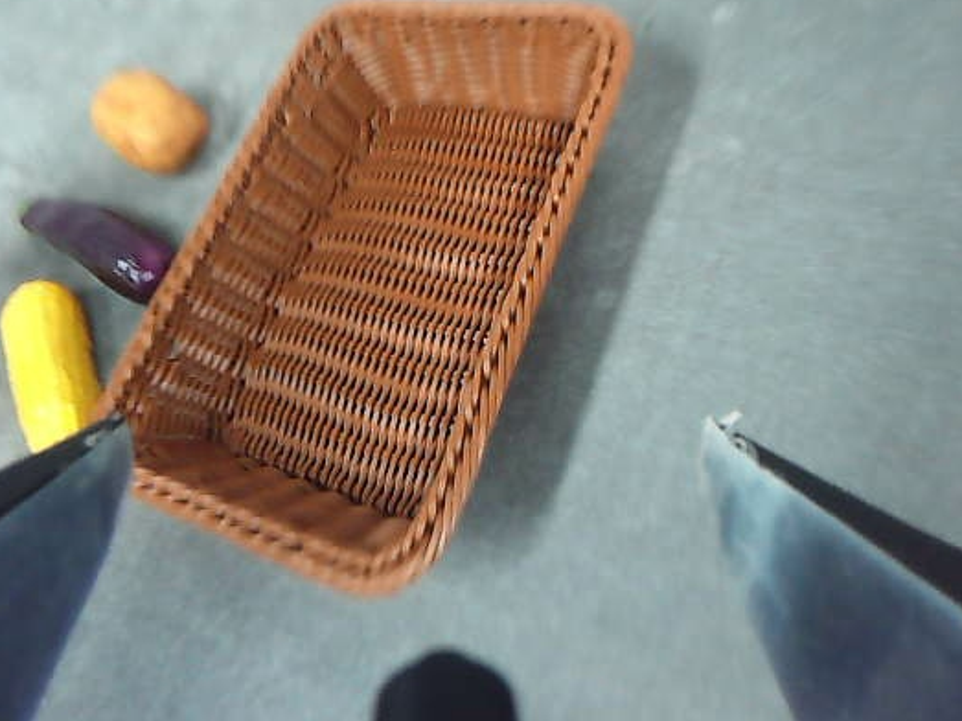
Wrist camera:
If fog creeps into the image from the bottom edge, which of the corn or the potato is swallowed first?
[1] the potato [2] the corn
2
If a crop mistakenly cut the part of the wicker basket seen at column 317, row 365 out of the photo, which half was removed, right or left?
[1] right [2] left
2
